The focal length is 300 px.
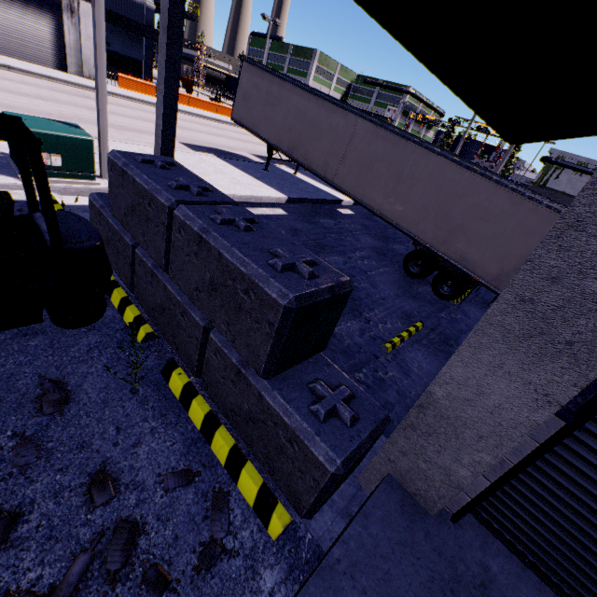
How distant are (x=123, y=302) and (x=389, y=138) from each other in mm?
10194

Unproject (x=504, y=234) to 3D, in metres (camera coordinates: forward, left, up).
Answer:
(8.85, -6.10, 1.89)

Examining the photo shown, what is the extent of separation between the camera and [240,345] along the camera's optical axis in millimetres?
2961

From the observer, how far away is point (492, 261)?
9180mm

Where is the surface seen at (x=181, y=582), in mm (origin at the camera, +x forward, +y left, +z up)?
(2232, 876, -2124)

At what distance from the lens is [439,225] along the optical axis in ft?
32.8

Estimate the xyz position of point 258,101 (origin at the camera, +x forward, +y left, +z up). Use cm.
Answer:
(1425, 189, 942)

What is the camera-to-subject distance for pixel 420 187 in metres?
10.2

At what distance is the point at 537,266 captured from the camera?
6.26ft

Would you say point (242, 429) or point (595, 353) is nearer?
point (595, 353)

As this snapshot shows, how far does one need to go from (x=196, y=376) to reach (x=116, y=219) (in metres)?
2.89

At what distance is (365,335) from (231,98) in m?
74.4

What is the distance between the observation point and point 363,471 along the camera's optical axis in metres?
3.29

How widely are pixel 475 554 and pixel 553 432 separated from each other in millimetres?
1393

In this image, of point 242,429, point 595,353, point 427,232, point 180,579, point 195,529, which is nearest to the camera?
point 595,353

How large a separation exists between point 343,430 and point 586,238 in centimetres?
222

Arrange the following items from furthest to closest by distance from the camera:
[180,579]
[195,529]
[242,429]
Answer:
1. [242,429]
2. [195,529]
3. [180,579]

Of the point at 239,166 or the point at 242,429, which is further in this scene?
the point at 239,166

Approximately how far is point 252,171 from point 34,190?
38.1 ft

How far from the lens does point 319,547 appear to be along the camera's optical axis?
8.82 ft

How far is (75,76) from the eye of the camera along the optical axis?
78.2 feet

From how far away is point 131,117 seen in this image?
17922 mm
